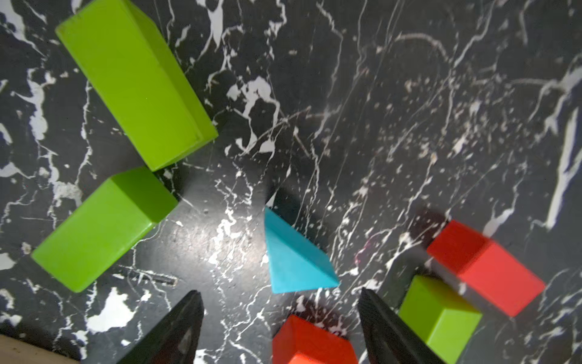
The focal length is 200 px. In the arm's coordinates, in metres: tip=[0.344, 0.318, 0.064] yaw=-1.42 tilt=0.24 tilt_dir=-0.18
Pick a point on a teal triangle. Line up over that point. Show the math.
Teal triangle: at (300, 266)
Where the gripper would land: (283, 273)
Error right in the image: about 0.010 m
Error up in the image: about 0.004 m
Image right, in the arm's axes = (cos(yaw), sin(yaw)) = (cos(-1.42), sin(-1.42)) = (0.150, -0.989)
Image up, in the arm's axes = (-sin(yaw), cos(yaw)) = (0.989, 0.150)
Move = error right * image right + error up * image up = 0.010 * (0.150, -0.989) + 0.004 * (0.989, 0.150) = (0.005, -0.009) m
Goal = tip + move = (0.344, 0.318) + (0.005, -0.009) = (0.349, 0.309) m
Distance to move = sqrt(0.005^2 + (-0.009)^2) = 0.010 m
Lined up before the move (within 0.02 m)? 0.010 < 0.02, so yes
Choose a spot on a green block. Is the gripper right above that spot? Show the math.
Green block: at (132, 201)
Where the gripper would land: (283, 273)
Error right in the image: about -0.074 m
Error up in the image: about 0.040 m
Image right, in the arm's axes = (cos(yaw), sin(yaw)) = (cos(-1.42), sin(-1.42)) = (0.150, -0.989)
Image up, in the arm's axes = (-sin(yaw), cos(yaw)) = (0.989, 0.150)
Move = error right * image right + error up * image up = -0.074 * (0.150, -0.989) + 0.040 * (0.989, 0.150) = (0.028, 0.079) m
Goal = tip + move = (0.344, 0.318) + (0.028, 0.079) = (0.372, 0.397) m
Distance to move = sqrt(0.028^2 + 0.079^2) = 0.084 m
Lined up (within 0.02 m)? 0.084 >= 0.02, so no
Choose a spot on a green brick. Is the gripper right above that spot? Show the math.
Green brick: at (443, 319)
Where the gripper would land: (283, 273)
Error right in the image: about 0.104 m
Error up in the image: about -0.038 m
Image right, in the arm's axes = (cos(yaw), sin(yaw)) = (cos(-1.42), sin(-1.42)) = (0.150, -0.989)
Image up, in the arm's axes = (-sin(yaw), cos(yaw)) = (0.989, 0.150)
Move = error right * image right + error up * image up = 0.104 * (0.150, -0.989) + (-0.038) * (0.989, 0.150) = (-0.022, -0.109) m
Goal = tip + move = (0.344, 0.318) + (-0.022, -0.109) = (0.322, 0.209) m
Distance to move = sqrt((-0.022)^2 + (-0.109)^2) = 0.111 m
Lined up (within 0.02 m)? 0.111 >= 0.02, so no
